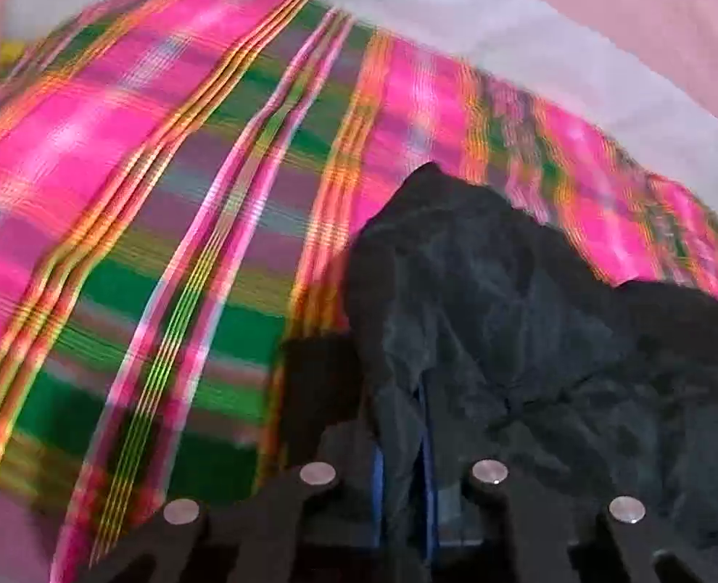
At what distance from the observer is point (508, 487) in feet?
0.237

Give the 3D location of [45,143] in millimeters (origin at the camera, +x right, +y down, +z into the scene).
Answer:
(-218, -95, 238)

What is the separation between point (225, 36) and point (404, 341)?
428mm

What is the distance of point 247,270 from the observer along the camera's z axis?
0.254 metres

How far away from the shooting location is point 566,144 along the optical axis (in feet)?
1.861

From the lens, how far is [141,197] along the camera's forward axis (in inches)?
9.86

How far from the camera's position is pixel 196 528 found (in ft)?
0.206

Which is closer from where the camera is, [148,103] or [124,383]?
[124,383]

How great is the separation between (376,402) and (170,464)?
0.381 feet

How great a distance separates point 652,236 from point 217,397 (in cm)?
57.8

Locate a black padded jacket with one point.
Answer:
(611,371)

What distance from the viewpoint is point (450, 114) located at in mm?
475

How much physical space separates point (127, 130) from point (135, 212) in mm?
85

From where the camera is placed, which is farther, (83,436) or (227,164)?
(227,164)

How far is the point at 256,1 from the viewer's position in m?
0.491

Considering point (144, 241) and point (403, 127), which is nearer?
point (144, 241)

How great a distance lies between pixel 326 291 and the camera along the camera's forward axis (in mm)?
268

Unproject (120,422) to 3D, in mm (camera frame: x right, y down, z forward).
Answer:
(-105, 58, 170)
